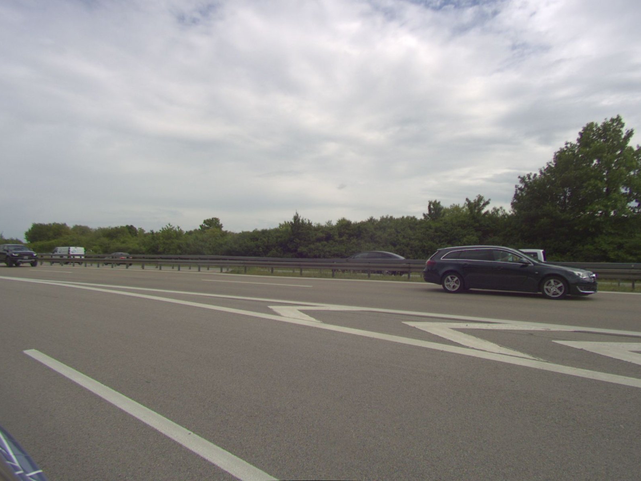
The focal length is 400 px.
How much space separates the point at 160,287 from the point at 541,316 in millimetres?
12662

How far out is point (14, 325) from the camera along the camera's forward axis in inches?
305

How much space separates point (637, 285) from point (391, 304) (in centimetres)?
1203

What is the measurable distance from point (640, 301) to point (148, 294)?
1383cm

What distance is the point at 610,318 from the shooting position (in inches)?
304

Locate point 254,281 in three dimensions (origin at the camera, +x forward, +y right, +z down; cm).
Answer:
(1851, -304, 183)

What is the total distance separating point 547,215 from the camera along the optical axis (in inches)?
1332

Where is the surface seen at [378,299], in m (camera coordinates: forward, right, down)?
(10.80, 1.57, 1.56)

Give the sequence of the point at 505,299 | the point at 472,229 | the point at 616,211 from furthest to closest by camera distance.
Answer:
the point at 472,229
the point at 616,211
the point at 505,299

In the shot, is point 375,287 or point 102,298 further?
point 375,287

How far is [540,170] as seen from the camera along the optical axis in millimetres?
34325

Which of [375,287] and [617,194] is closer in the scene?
[375,287]

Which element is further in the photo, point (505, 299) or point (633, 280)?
point (633, 280)

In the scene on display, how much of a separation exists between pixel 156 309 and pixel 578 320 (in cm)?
897

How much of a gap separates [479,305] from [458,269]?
284cm

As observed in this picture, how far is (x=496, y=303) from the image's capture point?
1017 centimetres

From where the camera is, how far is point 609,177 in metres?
30.2

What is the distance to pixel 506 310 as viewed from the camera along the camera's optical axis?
8892 millimetres

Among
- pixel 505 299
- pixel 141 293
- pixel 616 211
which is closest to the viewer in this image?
pixel 505 299

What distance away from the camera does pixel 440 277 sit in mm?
12599

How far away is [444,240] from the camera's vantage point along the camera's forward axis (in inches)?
1470

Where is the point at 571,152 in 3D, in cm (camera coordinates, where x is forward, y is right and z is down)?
(3404, 2128, -722)

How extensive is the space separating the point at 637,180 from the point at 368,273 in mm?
29090
